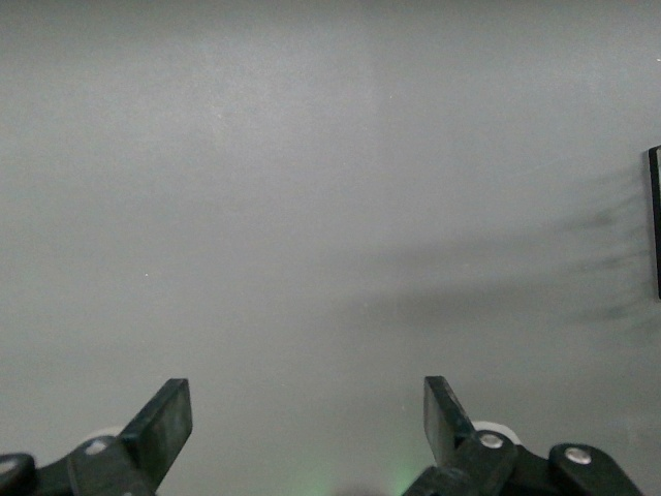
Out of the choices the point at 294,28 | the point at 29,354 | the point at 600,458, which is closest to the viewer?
the point at 600,458

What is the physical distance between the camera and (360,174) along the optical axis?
552mm

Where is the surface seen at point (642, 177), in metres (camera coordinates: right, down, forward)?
(0.428, -0.104, 0.549)

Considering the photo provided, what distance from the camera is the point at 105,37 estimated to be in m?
0.517

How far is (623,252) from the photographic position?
57.3 cm

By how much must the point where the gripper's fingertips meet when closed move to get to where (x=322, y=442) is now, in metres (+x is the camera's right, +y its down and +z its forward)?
(-0.007, 0.246, 0.482)

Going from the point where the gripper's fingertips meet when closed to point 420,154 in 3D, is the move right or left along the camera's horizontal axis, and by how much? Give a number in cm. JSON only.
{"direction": "right", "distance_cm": 12.9}

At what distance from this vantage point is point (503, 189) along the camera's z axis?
0.555 m

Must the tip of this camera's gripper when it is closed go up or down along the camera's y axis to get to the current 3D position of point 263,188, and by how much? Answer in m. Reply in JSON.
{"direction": "up", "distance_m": 0.151}

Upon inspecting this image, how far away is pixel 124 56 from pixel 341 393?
1.862 ft

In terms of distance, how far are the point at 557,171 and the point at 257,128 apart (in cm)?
41.5

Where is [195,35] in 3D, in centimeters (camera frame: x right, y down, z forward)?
(-17.9, -28.2, 51.6)

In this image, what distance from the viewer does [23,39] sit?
519 millimetres

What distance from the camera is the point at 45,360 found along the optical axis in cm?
61.8

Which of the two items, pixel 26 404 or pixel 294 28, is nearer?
pixel 294 28

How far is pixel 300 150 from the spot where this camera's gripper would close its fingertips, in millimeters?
433

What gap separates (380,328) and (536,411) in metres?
0.289

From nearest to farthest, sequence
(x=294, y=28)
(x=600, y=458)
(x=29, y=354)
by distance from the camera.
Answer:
(x=600, y=458) < (x=294, y=28) < (x=29, y=354)

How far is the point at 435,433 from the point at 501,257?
1.615ft

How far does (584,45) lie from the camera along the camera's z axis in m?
0.514

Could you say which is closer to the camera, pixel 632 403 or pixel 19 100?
pixel 19 100

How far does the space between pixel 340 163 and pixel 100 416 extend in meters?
0.553

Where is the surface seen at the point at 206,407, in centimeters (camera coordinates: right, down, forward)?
(-20.3, 24.7, 63.4)

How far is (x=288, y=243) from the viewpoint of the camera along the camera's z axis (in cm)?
57.4

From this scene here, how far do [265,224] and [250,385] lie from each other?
0.257 meters

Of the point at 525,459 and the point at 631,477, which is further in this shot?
the point at 631,477

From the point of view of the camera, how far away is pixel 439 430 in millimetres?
128
